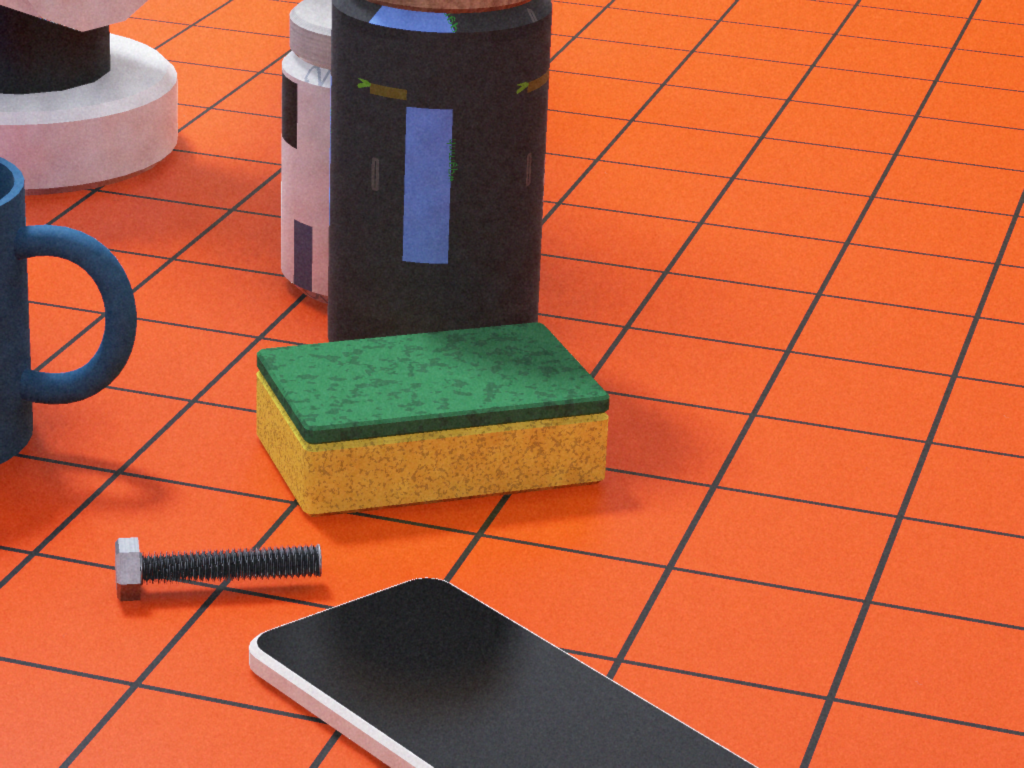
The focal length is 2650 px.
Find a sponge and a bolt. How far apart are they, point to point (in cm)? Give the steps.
Sponge: at (429, 418), depth ~ 80.6 cm
Bolt: at (209, 565), depth ~ 75.7 cm
Difference in the image plane ~ 7.4 cm
Depth difference = 80.6 - 75.7 = 4.9 cm
Distance = sqrt(difference in the image plane**2 + depth difference**2) = sqrt(7.4**2 + 4.9**2) = 8.9 cm
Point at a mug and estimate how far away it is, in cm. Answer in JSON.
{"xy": [16, 323], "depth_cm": 82.6}
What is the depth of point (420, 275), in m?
0.88
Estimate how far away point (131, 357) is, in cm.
91.6
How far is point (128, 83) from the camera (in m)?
1.09
